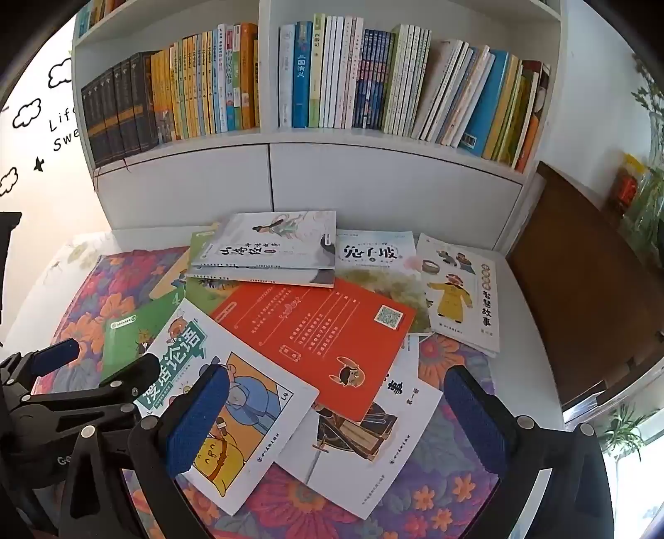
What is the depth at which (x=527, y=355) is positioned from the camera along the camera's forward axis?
1.035ft

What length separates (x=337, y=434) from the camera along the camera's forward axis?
235 millimetres

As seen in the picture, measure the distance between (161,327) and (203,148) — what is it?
1.068 ft

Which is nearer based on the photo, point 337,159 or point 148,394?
point 148,394

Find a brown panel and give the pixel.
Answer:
(581, 290)

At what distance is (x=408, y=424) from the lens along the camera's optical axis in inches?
9.64

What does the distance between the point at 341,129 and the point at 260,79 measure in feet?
0.561

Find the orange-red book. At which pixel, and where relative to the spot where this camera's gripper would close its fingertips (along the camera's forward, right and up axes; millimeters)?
(320,332), offset (175, -18, -10)

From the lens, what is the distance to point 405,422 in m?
0.247

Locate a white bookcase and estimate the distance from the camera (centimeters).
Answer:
(374,183), 42.4 centimeters

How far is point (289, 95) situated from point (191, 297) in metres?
0.373

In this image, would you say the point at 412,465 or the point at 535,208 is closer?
the point at 412,465

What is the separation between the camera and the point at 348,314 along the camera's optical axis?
1.056ft

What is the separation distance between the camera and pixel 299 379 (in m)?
0.265

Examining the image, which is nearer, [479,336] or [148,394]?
[148,394]

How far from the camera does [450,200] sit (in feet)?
1.406

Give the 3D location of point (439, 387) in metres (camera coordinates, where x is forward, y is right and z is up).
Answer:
(0.277, 0.127, -0.114)

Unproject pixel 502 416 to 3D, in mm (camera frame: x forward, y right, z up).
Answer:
(65, 57, -41)

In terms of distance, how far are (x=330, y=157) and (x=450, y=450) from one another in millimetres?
462

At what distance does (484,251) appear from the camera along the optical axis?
0.476 m
